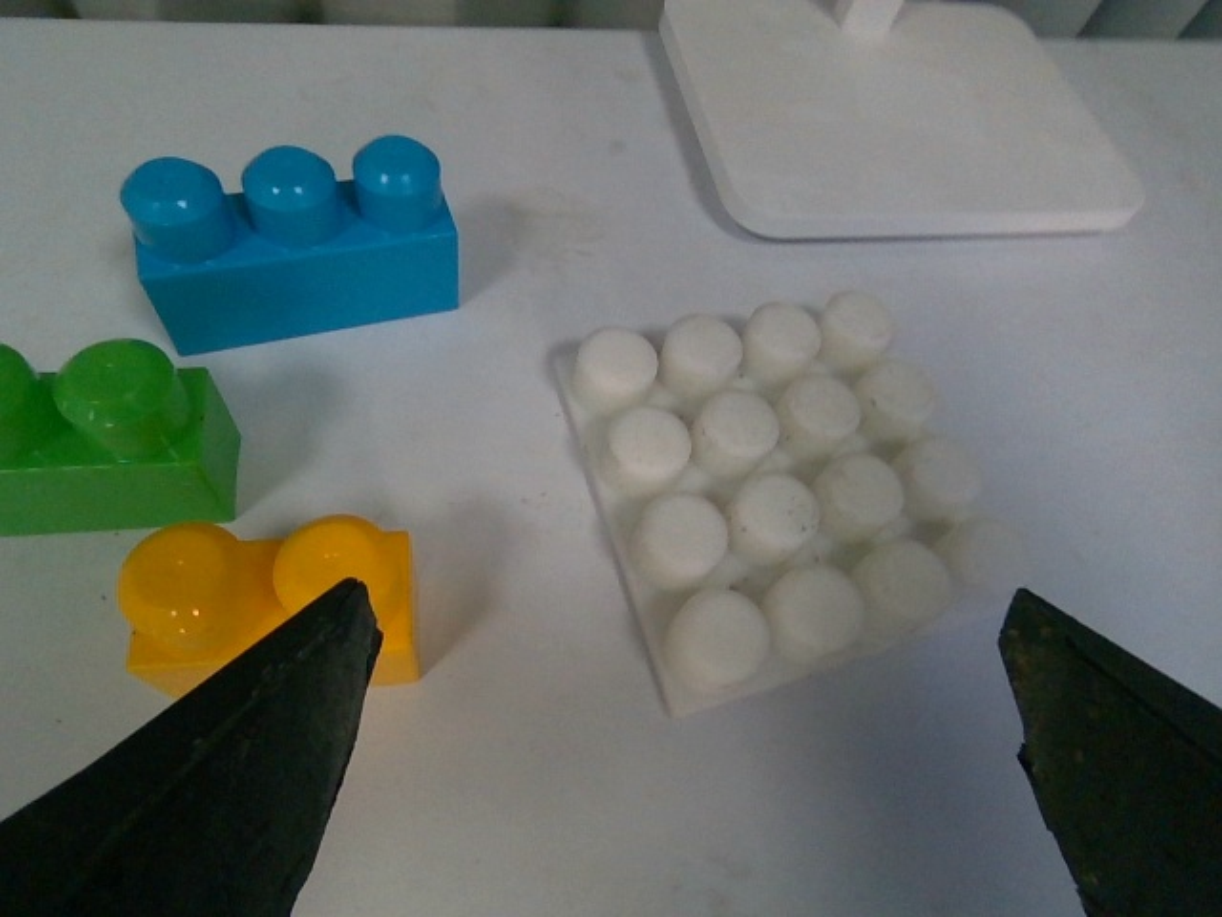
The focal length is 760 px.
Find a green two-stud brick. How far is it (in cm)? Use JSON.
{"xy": [117, 438], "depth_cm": 18.5}
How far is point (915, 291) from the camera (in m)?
0.337
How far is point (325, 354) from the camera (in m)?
0.266
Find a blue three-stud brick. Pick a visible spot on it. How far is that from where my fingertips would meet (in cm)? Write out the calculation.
Where the fingertips would meet: pixel (685, 607), depth ≈ 10.2 cm
Blue three-stud brick: pixel (289, 239), depth ≈ 23.3 cm
Forward = object depth - fingertip depth = 23.3 - 10.2 = 13.1 cm
Right of the fingertips ≈ -10.8 cm
Down from the fingertips ≈ -8.9 cm
Straight-line distance = √(forward² + right² + down²) = √(13.1² + (-10.8)² + (-8.9)²) = 19.2 cm
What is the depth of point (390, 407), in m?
0.260
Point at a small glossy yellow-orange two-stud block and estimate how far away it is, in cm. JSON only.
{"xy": [270, 604], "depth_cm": 17.8}
